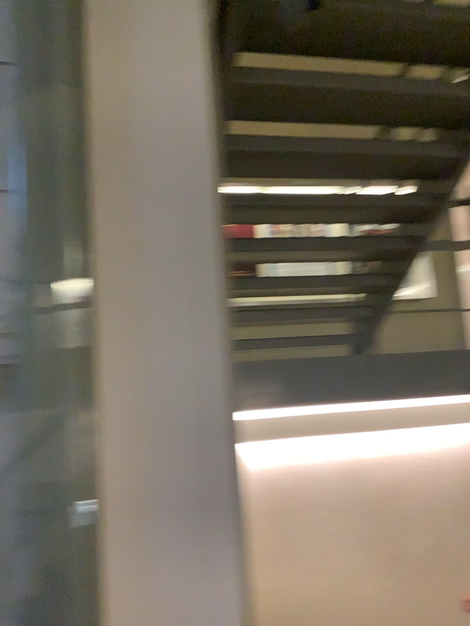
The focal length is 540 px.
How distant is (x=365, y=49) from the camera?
2.36 m

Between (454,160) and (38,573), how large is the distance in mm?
2804

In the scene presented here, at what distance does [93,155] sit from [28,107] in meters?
0.28

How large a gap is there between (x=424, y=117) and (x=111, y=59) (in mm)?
1771

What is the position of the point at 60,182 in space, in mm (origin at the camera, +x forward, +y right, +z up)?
(1476, -478, 357)

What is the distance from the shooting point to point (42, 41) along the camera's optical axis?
1.53 meters

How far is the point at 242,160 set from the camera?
2684mm

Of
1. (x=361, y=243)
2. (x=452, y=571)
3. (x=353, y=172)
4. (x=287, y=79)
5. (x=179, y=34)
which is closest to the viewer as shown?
(x=179, y=34)

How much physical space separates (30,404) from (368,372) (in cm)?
306

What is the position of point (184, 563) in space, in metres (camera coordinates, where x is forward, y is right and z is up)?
(1.39, -0.13, -0.65)

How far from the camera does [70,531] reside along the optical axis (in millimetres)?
1294

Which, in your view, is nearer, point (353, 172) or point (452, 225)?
point (353, 172)

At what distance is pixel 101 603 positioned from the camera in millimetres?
1235

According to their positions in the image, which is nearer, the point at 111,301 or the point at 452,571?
the point at 111,301

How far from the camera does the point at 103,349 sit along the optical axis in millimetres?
1403

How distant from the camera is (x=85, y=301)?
4.53 ft

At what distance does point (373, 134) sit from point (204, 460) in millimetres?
1954

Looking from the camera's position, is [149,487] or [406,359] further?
[406,359]

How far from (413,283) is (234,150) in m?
1.66

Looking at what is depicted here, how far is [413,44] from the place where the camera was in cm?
236

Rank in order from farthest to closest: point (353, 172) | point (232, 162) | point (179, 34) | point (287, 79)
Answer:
point (353, 172) → point (232, 162) → point (287, 79) → point (179, 34)

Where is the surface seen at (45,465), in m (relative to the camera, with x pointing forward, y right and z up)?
(1.38, -0.49, -0.39)

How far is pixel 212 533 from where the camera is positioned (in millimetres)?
1402
